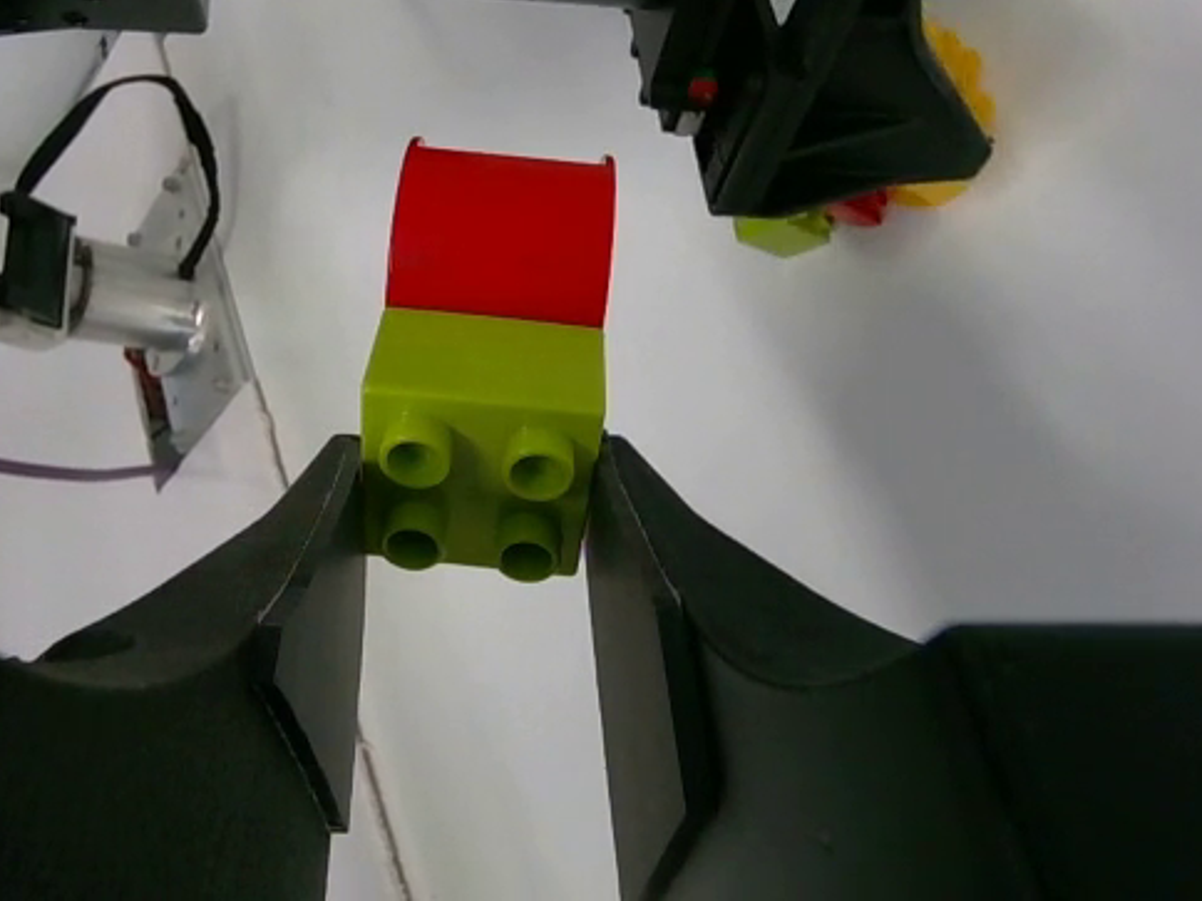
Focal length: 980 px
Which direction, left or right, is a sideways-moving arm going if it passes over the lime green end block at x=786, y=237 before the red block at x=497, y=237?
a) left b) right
a

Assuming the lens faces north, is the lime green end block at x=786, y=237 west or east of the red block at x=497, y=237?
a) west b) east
b

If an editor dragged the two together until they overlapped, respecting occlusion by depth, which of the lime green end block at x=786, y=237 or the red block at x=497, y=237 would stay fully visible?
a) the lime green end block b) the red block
b

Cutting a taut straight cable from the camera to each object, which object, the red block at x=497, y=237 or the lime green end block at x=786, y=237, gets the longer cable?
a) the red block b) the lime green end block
b

